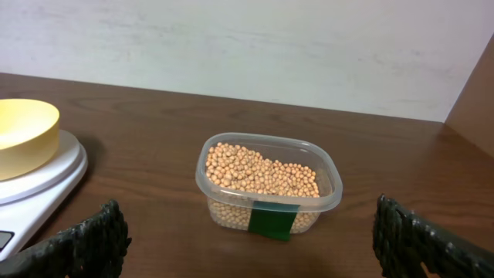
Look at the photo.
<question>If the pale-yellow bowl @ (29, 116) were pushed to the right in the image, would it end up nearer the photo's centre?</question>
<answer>Yes.</answer>
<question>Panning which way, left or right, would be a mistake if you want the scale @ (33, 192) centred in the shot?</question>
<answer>Right.</answer>
